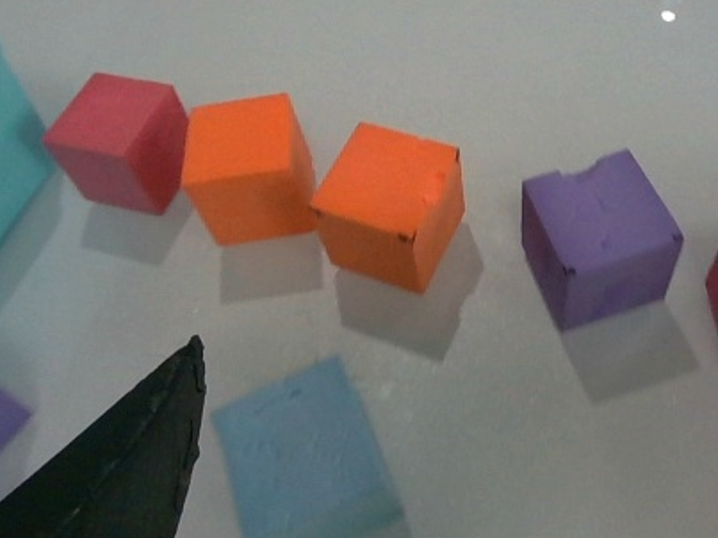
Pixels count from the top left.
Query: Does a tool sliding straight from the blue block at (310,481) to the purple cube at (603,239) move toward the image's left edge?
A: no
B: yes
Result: A: no
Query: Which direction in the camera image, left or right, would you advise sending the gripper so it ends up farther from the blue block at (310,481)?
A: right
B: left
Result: A: right
